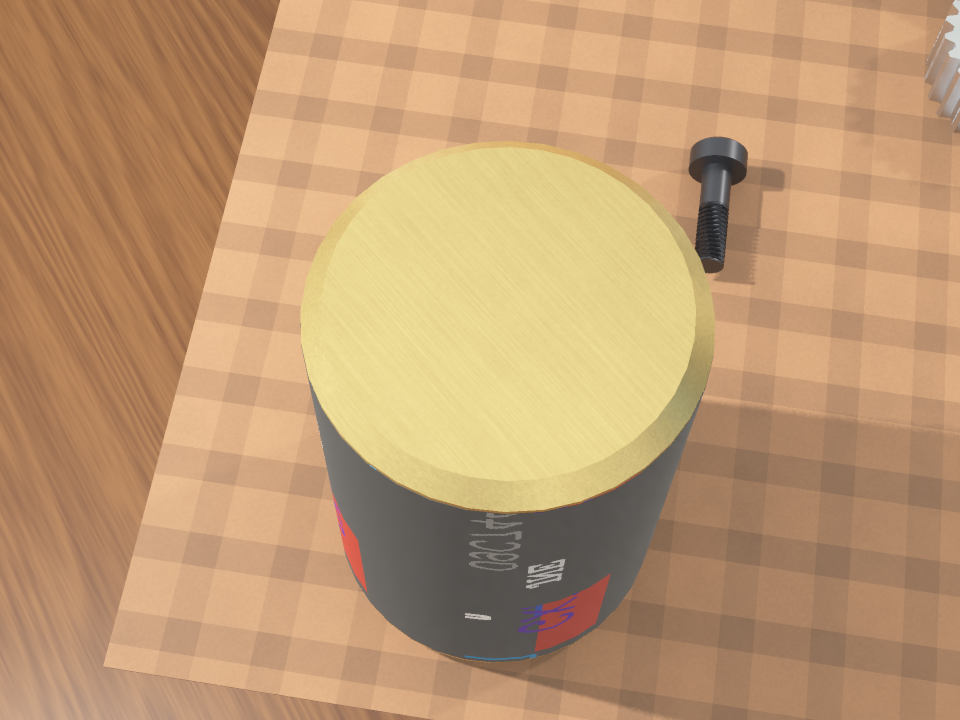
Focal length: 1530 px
[request] Along the viewing direction, how far away is the bolt at (716, 182)? I need it in inches. Reply in plain English.
[reply] The z-distance from the camera to the bolt at (716, 182) is 15.6 inches.
[request] How far does pixel (210, 336) lie from the point of view of this shot? I need it in inches. Reply in plain English.
[reply] The distance from the camera to pixel (210, 336) is 15.3 inches.
[request] Determine the distance from pixel (210, 336) to the can at (503, 390). I need it in inches. Reply in plain English.
[reply] The can at (503, 390) lies at a distance from pixel (210, 336) of about 5.7 inches.
[request] Find the distance between pixel (613, 549) and the camera. I need it in inches. Reply in plain English.
[reply] The estimated depth of pixel (613, 549) from the camera is 11.7 inches.
[request] How far off is pixel (613, 549) from pixel (301, 105)? I need it in inches. Reply in plain English.
[reply] Taking depth into account, pixel (301, 105) and pixel (613, 549) are 7.0 inches apart.
[request] Give the 3D distance separating the bolt at (716, 182) and pixel (855, 240). I need it in inches. Reply in plain English.
[reply] The distance separating the bolt at (716, 182) and pixel (855, 240) is roughly 1.6 inches.
[request] What's the distance between pixel (71, 194) and pixel (451, 196)? I need it in inches. Reply in plain English.
[reply] As the crow flies, pixel (71, 194) to pixel (451, 196) is 37.1 inches.
[request] farther from camera: pixel (451, 196) than pixel (71, 194)?
[reply] nope
